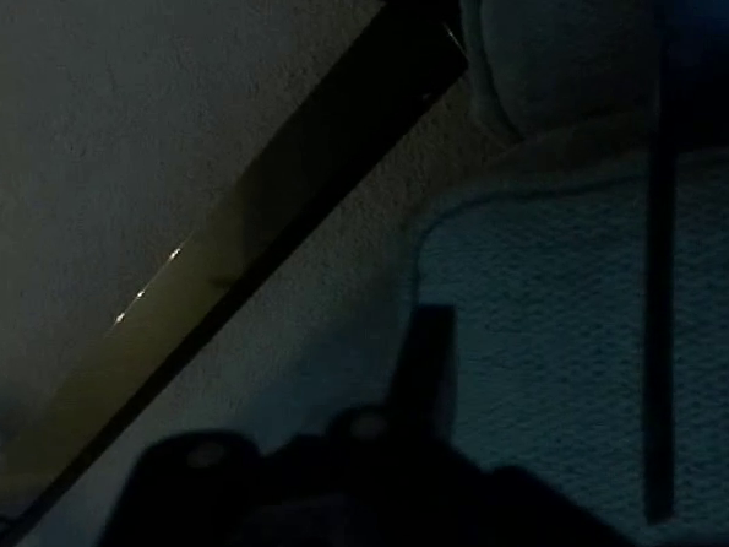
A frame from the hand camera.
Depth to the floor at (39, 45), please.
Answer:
Maybe 137.0 centimetres.
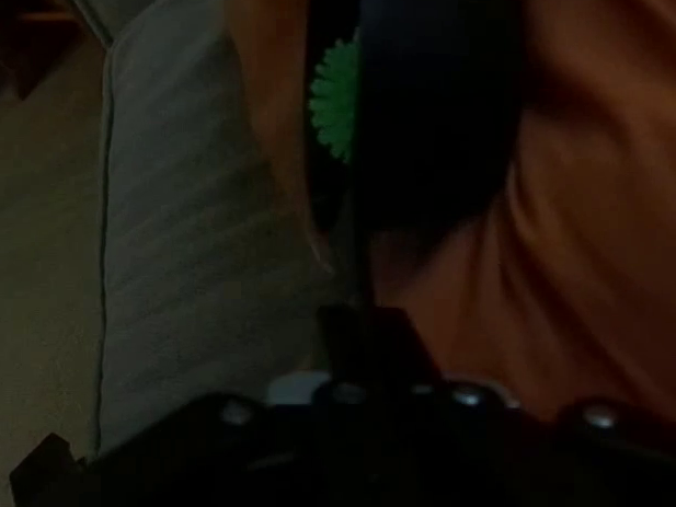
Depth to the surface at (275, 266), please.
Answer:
Maybe 39.1 centimetres.
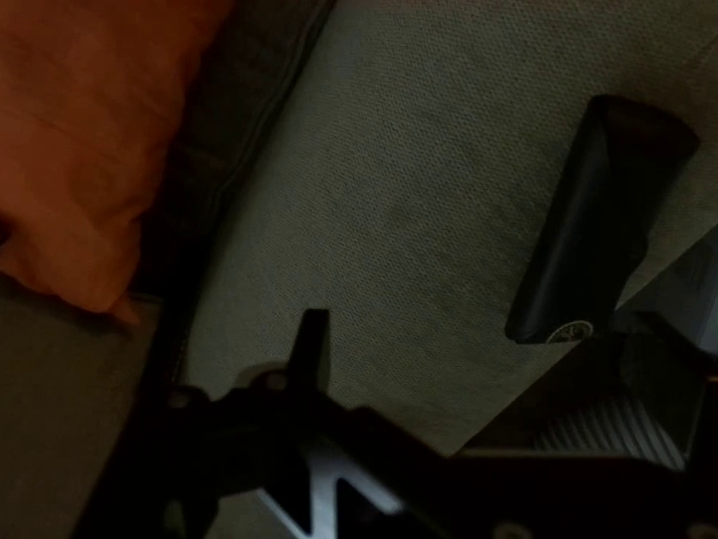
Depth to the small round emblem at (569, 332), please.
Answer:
Maybe 35.8 centimetres.
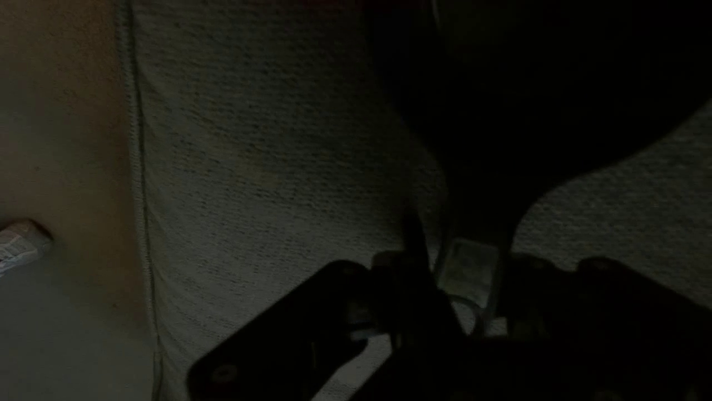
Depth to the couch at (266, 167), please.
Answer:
Maybe 16.6 centimetres.
